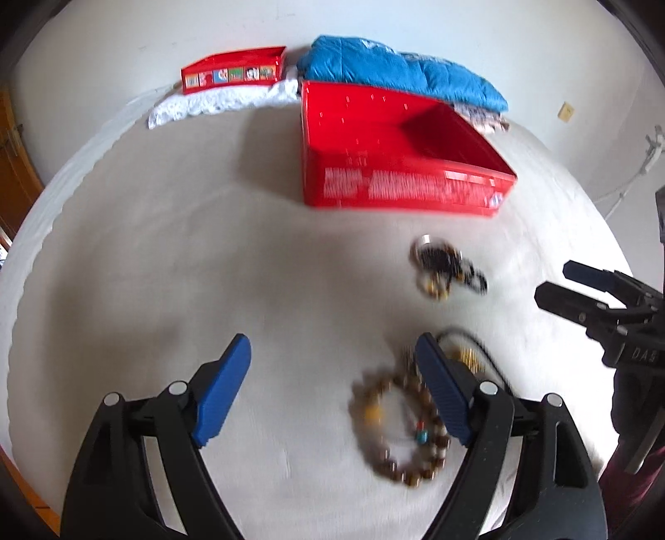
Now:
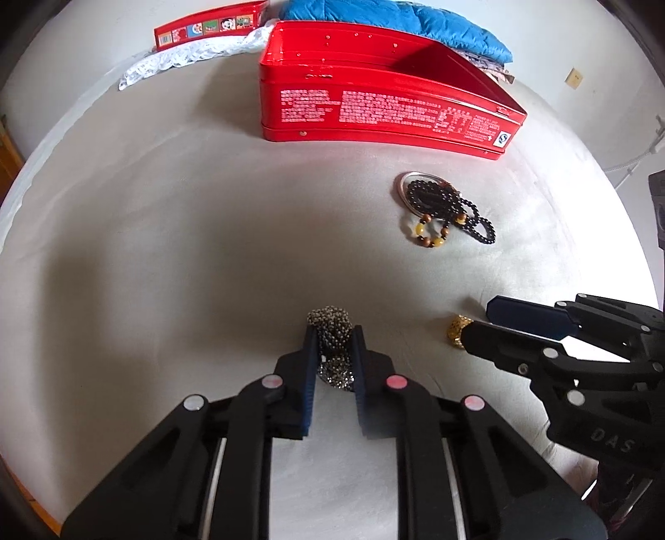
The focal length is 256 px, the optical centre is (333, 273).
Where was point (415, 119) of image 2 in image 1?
[426, 192]
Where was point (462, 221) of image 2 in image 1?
[462, 277]
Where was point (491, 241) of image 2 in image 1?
[484, 291]
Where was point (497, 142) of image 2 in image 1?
[492, 203]
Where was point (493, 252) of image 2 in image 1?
[485, 299]
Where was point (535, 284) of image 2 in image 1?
[520, 321]
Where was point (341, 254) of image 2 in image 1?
[375, 306]
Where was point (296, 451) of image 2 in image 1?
[349, 447]
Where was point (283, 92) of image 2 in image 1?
[326, 172]
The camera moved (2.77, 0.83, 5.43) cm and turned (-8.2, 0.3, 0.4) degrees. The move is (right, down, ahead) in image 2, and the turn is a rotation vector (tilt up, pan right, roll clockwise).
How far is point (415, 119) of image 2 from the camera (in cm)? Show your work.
Match in image 1: (426, 192)
Lens distortion: too large to triangulate
Depth by eye ≈ 17.3 cm
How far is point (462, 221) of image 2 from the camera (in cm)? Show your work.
Match in image 1: (462, 277)
Lens distortion: too large to triangulate
Depth by eye ≈ 15.1 cm
